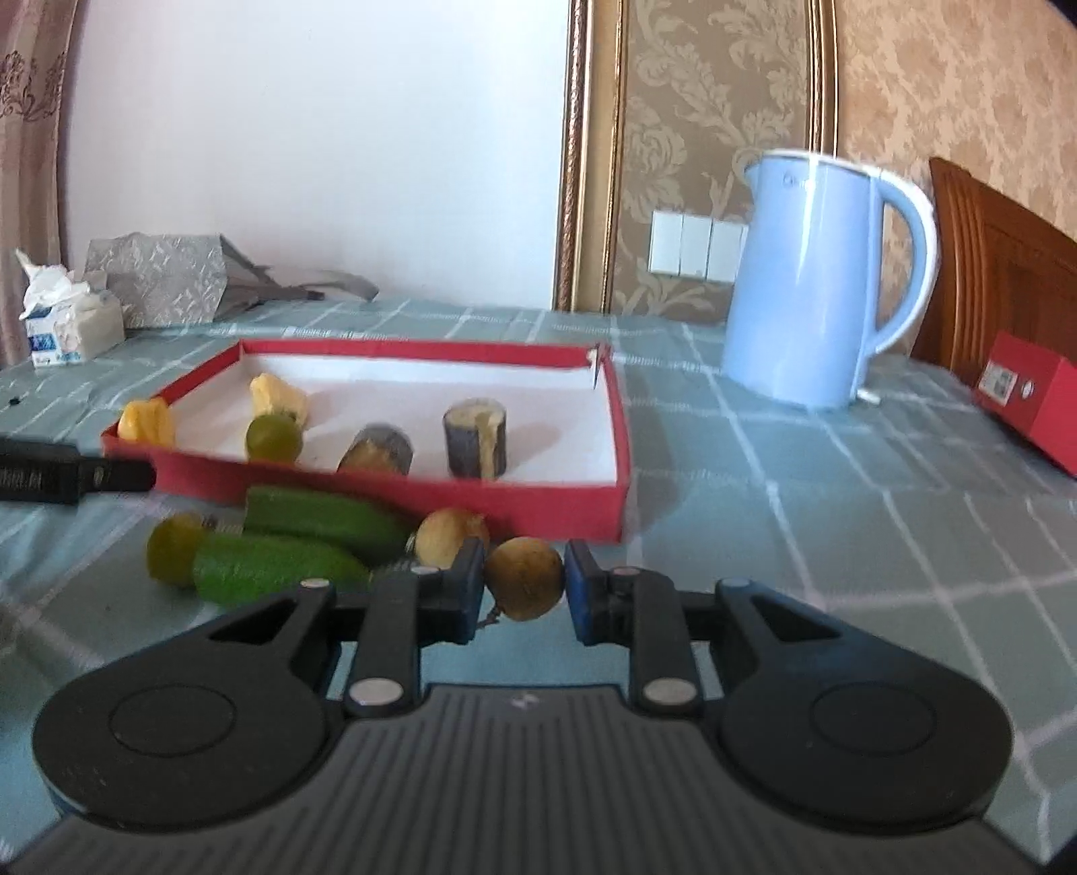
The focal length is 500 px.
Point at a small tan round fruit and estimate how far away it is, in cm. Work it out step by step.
Pixel: (525, 575)
Endpoints: (493, 596), (560, 558)
Size in pixels = sqrt((560 - 493)^2 + (596 - 558)^2) = 77 px
Actual size ≈ 2.1 cm
Depth = focal length * actual size / size in pixels = 500 * 2.1 / 77 = 13.6 cm
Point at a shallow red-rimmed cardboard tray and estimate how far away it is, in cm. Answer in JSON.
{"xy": [581, 405], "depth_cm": 36.6}
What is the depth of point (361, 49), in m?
0.646
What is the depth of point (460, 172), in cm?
73.3
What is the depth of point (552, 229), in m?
0.756
